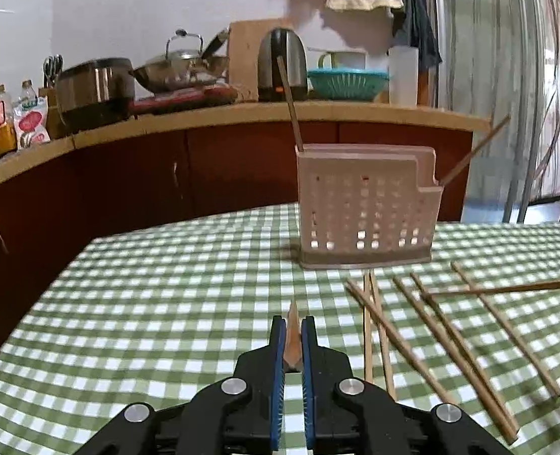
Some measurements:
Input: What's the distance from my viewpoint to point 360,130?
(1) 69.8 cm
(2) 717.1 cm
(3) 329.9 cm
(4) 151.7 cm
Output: (1) 69.8 cm
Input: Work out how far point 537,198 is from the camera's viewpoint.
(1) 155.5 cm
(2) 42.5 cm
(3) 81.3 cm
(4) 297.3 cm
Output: (1) 155.5 cm
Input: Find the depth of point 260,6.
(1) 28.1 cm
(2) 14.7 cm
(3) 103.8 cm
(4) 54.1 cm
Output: (3) 103.8 cm
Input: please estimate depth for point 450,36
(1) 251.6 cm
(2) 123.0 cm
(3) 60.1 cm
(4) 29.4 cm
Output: (2) 123.0 cm
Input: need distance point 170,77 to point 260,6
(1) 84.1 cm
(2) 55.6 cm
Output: (2) 55.6 cm
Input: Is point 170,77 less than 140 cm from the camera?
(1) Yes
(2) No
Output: (1) Yes
